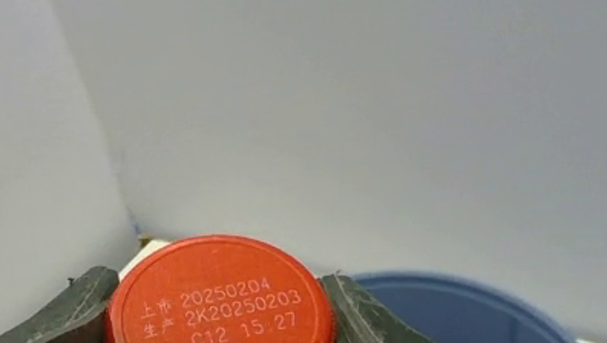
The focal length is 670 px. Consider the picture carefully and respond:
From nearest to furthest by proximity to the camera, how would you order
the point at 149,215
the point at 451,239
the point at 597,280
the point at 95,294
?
the point at 95,294, the point at 597,280, the point at 451,239, the point at 149,215

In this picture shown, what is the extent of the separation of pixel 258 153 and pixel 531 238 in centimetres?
34.4

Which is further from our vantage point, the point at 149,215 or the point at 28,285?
the point at 149,215

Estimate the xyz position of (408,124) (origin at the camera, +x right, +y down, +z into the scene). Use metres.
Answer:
(0.112, -0.050, 0.747)

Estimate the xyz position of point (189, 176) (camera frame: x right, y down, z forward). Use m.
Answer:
(-0.168, 0.008, 0.964)

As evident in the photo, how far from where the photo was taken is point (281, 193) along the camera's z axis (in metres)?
0.896

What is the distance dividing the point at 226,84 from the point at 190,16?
0.309 feet

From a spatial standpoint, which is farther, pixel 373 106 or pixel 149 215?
pixel 149 215

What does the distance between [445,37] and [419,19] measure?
3.1cm

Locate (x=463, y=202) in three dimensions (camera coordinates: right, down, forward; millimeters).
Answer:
(177, 36, 769)

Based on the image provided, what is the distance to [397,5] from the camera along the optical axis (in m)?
0.675

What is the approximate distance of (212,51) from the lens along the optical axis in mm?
816

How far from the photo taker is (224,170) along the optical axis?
3.022ft

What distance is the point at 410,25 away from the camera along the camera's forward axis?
26.78 inches

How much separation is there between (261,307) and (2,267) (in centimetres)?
84.4

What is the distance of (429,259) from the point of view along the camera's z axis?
2.757 feet

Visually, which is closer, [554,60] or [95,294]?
[95,294]

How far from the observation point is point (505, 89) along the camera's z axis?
0.672 meters

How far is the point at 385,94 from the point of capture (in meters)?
0.738

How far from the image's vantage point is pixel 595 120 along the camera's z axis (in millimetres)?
650

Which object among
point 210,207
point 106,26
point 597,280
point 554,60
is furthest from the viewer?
point 210,207

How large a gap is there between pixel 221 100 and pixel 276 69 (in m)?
0.104

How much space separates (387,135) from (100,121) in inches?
17.90
